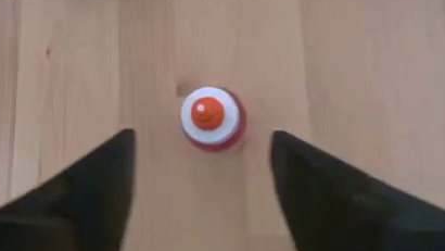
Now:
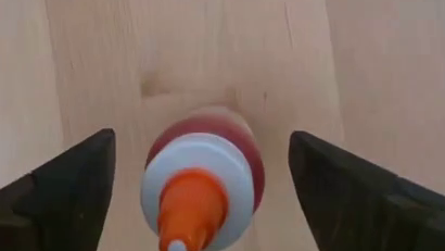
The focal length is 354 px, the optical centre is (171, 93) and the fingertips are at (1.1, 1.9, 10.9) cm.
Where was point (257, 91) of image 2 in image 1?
[255, 99]
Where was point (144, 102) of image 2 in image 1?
[178, 99]
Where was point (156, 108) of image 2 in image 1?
[186, 102]
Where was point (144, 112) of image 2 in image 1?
[177, 105]
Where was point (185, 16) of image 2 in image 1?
[211, 46]
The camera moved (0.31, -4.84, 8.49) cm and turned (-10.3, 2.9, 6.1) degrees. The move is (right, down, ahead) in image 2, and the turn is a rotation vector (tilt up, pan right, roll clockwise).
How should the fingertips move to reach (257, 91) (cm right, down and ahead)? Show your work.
Same point in image 1: (255, 99)
Lens distortion: small
Corrected for the turn = (255, 99) rotated by (10.3, -2.9, -6.1) degrees = (234, 27)
Shift in y = 27 - 91 = -64 px
Pixels from centre = 27 - 93 = -66 px
Depth = (focal length * move down - pixels from centre * move ahead) / shift = (354 * (-4.84) - (-66) * 8.49) / (-64) = (-1713.36 - (-560.34)) / (-64) = -1153.02 / (-64) = 18.0 cm
Right of the camera = (x - centre x) * depth / focal length = (257 - 171) * 18.0 / 354 = 4.4 cm
Down from the camera = (y - centre y) * depth / focal length = (91 - 93) * 18.0 / 354 = -0.1 cm
Offset = (right, down, depth) - fingertips = (4.4, -0.1, 18.0) - (1.1, 1.9, 10.9) = (3.3, -2.0, 7.1) cm
If I closed now, would that point be between the fingertips? no
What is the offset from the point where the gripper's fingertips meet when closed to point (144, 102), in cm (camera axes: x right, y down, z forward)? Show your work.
Same point in image 1: (178, 99)
Lens distortion: small
Corrected for the turn = (178, 99) rotated by (10.3, -2.9, -6.1) degrees = (157, 35)
Shift in y = 35 - 102 = -67 px
Pixels from centre = 35 - 93 = -58 px
Depth = (focal length * move down - pixels from centre * move ahead) / shift = (354 * (-4.84) - (-58) * 8.49) / (-67) = (-1713.36 - (-492.42)) / (-67) = -1220.94 / (-67) = 18.2 cm
Right of the camera = (x - centre x) * depth / focal length = (144 - 171) * 18.2 / 354 = -1.4 cm
Down from the camera = (y - centre y) * depth / focal length = (102 - 93) * 18.2 / 354 = 0.5 cm
Offset = (right, down, depth) - fingertips = (-1.4, 0.5, 18.2) - (1.1, 1.9, 10.9) = (-2.5, -1.4, 7.3) cm
If I closed now, would that point be between the fingertips? no
